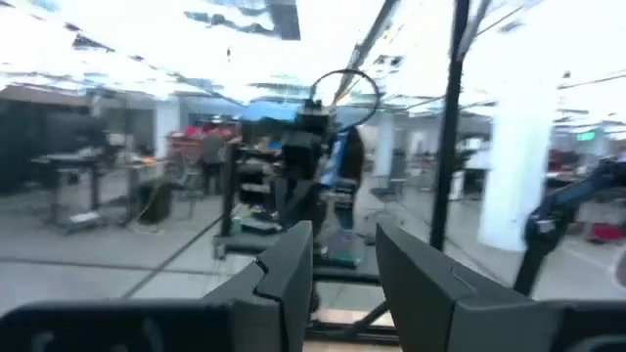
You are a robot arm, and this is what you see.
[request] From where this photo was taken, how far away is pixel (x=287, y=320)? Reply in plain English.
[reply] The range from the camera to pixel (x=287, y=320) is 6.3 cm.
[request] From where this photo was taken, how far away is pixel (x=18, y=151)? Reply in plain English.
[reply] The range from the camera to pixel (x=18, y=151) is 341.5 cm.
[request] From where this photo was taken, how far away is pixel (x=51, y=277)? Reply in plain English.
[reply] The range from the camera to pixel (x=51, y=277) is 238.0 cm.
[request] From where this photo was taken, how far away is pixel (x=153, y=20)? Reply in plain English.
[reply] The range from the camera to pixel (x=153, y=20) is 353.9 cm.
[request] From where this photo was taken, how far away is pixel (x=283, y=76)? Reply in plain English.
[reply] The range from the camera to pixel (x=283, y=76) is 413.8 cm.
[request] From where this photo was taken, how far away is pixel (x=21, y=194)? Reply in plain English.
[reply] The range from the camera to pixel (x=21, y=194) is 347.1 cm.
